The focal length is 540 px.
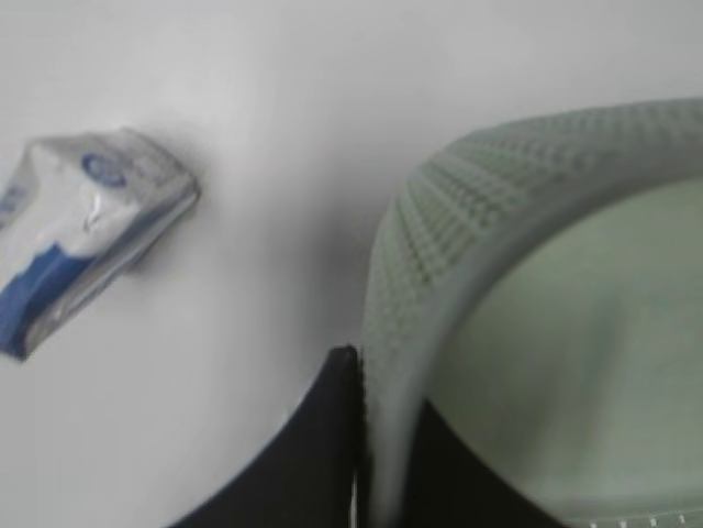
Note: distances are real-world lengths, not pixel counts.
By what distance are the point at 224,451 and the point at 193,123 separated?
174mm

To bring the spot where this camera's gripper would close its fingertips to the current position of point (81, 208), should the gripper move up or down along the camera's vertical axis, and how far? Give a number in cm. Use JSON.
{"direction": "up", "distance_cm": 4.3}

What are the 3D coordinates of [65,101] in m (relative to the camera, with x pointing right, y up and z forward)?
(-0.129, 0.065, 0.246)

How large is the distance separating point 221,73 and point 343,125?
0.203 ft

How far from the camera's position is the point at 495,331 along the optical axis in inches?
6.31

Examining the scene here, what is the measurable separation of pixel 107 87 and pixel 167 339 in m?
0.125

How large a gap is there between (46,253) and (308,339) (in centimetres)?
15.3

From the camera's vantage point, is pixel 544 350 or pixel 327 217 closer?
pixel 544 350

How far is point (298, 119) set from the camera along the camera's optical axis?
263mm

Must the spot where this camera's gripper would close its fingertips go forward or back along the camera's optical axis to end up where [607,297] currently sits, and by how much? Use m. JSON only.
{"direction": "forward", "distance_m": 0.041}

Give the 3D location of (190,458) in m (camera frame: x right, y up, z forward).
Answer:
(-0.087, -0.115, 0.295)

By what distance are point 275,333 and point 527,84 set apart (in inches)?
7.17

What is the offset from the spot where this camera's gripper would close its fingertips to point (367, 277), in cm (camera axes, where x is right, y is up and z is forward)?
(0.6, 1.5, 16.5)

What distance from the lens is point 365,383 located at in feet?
0.351

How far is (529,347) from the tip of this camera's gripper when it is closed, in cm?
6.8

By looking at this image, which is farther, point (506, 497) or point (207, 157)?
point (207, 157)

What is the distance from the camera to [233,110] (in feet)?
0.846

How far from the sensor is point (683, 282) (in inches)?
6.29

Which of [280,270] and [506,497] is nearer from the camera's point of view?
[506,497]

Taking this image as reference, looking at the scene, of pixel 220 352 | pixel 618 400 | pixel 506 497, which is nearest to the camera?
pixel 506 497

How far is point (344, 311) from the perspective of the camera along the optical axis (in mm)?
287

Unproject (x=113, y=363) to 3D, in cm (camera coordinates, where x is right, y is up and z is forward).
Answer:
(-12.1, -6.0, 27.8)

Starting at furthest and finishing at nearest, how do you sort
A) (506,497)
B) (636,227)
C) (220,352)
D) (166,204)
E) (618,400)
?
(220,352)
(166,204)
(618,400)
(636,227)
(506,497)

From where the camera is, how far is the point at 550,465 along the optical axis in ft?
0.581

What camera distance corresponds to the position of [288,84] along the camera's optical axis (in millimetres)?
258

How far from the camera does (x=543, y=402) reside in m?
0.171

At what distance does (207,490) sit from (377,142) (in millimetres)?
209
